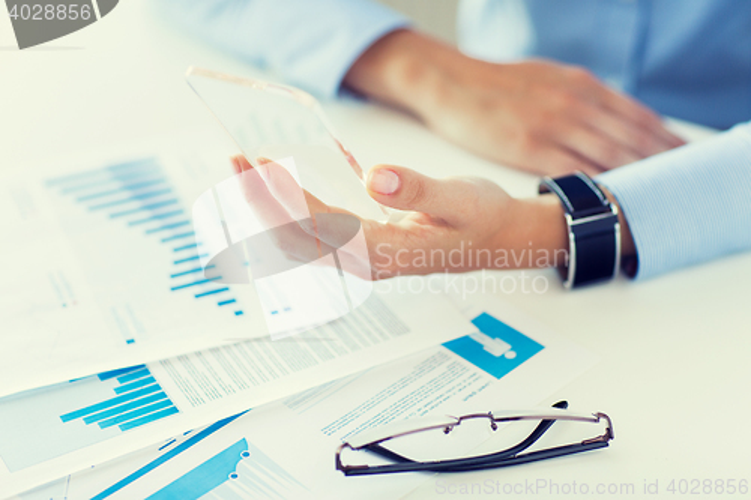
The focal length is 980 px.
nearer item, the wristwatch vs the eyeglasses ... the eyeglasses
the eyeglasses estimated length ... 12.7 centimetres
the wristwatch width across ... 2.9 centimetres
